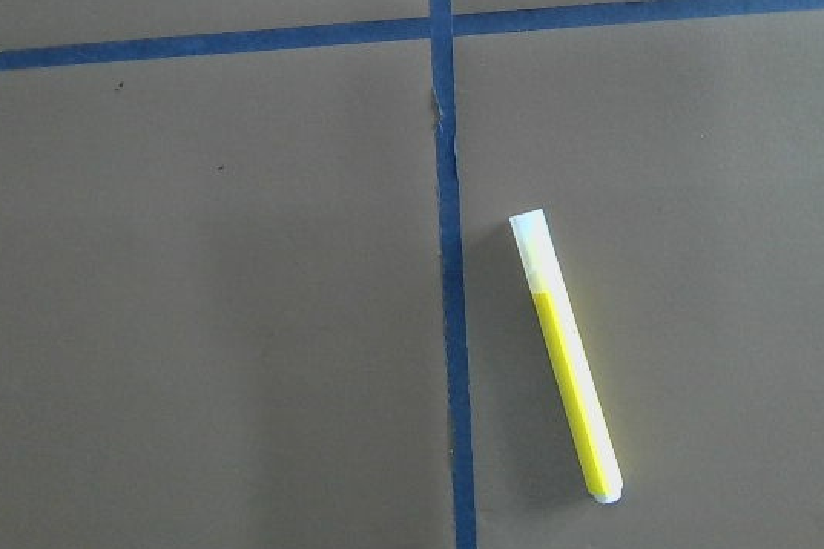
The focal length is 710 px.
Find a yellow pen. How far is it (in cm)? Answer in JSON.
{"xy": [566, 358], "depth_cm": 31.6}
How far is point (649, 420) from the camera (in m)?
0.32
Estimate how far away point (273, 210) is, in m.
0.34
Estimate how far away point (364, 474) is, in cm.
33.5
